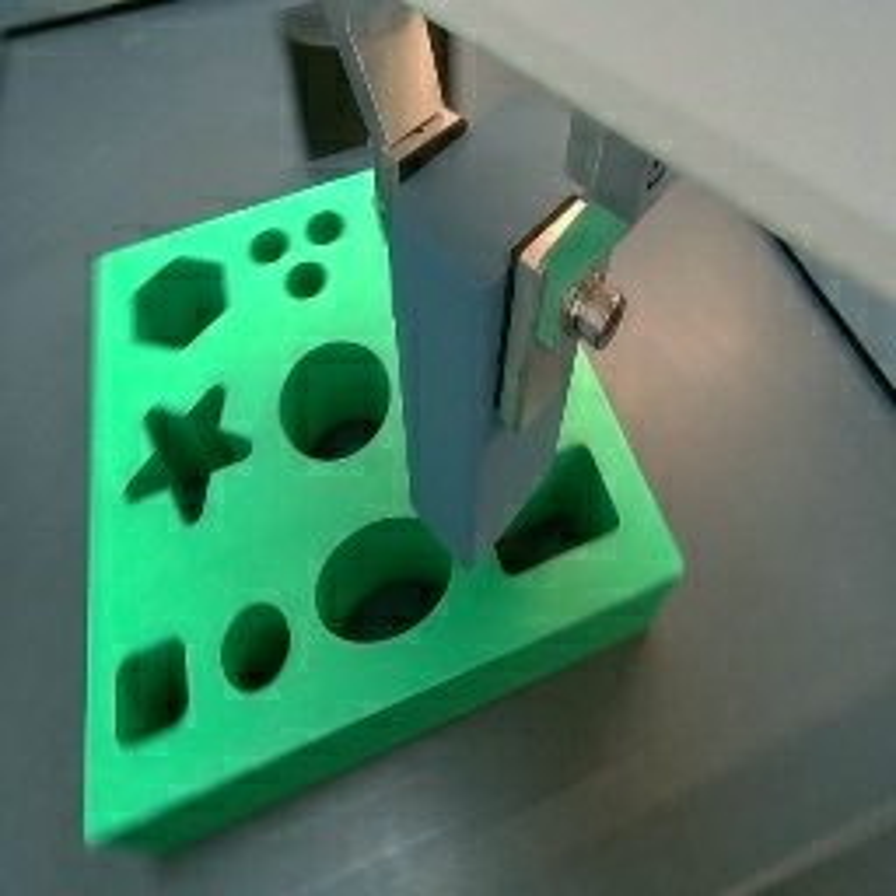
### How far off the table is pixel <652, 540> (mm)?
roughly 48 millimeters

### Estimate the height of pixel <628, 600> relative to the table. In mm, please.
roughly 45 millimeters

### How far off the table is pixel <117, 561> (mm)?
roughly 50 millimeters

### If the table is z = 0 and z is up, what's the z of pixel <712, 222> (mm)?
roughly 0 millimeters

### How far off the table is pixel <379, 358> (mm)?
roughly 49 millimeters

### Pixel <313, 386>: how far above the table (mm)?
roughly 32 millimeters

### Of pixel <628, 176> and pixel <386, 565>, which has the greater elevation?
pixel <628, 176>

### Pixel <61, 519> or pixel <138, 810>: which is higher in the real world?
pixel <138, 810>

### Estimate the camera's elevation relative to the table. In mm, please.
roughly 251 millimeters

